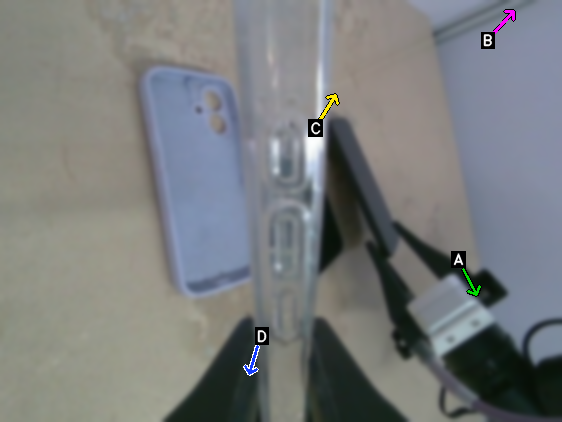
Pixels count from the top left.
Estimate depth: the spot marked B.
67.5 cm.
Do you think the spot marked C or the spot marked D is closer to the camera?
The spot marked D.
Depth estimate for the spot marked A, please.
29.2 cm.
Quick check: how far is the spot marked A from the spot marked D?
27.7 cm.
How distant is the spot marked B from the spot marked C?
50.9 cm.
